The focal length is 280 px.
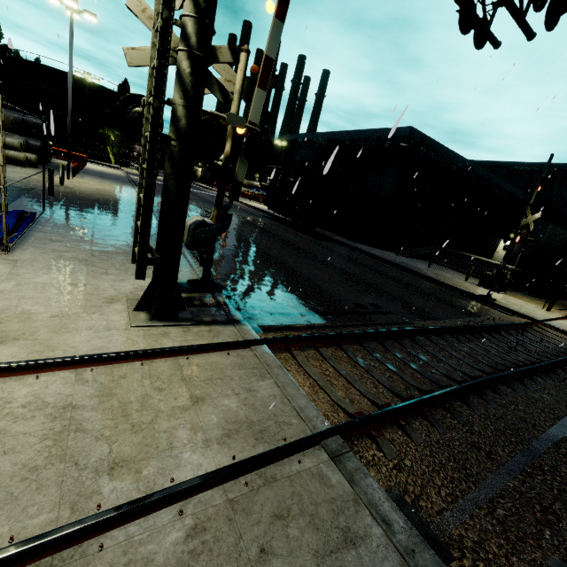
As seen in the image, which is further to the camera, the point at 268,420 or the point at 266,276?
the point at 266,276

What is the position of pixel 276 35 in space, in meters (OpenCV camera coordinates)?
(-0.14, -5.07, 5.80)

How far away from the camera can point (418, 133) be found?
81.2 feet

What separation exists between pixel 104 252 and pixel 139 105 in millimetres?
4576

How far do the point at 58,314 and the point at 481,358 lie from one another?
32.0 feet

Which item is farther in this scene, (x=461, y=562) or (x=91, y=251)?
(x=91, y=251)

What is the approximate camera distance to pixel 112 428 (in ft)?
9.67

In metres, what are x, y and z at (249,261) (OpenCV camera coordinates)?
(-1.41, -0.90, 11.76)

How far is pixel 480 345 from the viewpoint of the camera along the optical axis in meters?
8.67

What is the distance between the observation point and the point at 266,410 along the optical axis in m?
3.72

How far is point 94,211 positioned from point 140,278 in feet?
33.2

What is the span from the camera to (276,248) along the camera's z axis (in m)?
16.0

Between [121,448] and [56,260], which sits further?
[56,260]

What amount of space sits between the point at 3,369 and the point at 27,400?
1.79 feet

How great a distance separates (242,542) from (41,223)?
10467 millimetres

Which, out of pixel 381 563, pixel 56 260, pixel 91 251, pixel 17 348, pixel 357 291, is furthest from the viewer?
pixel 357 291

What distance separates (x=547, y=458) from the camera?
181 inches

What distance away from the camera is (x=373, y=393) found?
15.9ft

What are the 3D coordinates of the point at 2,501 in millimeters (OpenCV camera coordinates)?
(-2139, 1661, 2156)

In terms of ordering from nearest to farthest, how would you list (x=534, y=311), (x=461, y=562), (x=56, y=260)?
(x=461, y=562) → (x=56, y=260) → (x=534, y=311)

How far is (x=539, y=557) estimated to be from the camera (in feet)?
9.60

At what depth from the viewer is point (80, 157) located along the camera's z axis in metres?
34.4

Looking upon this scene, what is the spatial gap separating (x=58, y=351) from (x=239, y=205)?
37.7 metres
